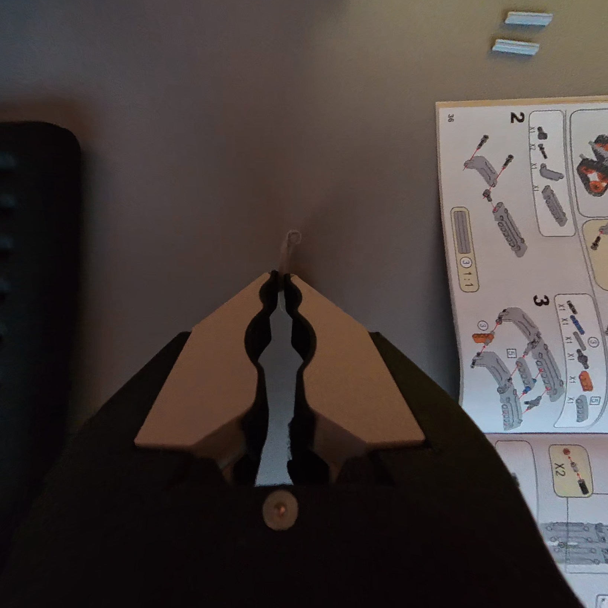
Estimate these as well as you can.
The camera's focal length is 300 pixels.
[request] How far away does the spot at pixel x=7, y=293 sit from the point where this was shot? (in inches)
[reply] 5.6 in.
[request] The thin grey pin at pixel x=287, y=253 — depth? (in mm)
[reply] 166 mm.
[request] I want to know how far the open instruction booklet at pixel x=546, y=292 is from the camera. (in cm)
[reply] 16.1 cm.
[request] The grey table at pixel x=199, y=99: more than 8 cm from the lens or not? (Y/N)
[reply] Y.
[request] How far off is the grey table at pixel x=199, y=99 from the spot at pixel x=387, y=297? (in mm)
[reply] 157 mm.
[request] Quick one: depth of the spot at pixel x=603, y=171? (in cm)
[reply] 17.2 cm.
